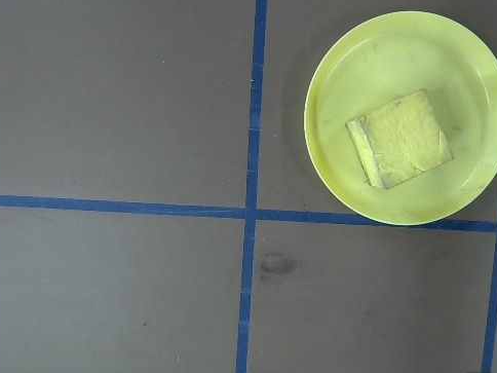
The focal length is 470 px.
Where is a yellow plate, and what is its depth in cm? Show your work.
Pixel: (398, 53)
Edges: (408, 11), (408, 224)
Size in pixels = 224 − 11 = 213 px
Actual size ≈ 18.6 cm
Distance from the camera = focal length × actual size / size in pixels = 470 × 18.6 / 213 = 41.0 cm
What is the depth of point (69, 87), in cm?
42.2
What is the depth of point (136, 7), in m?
0.42
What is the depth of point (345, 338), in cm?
45.8
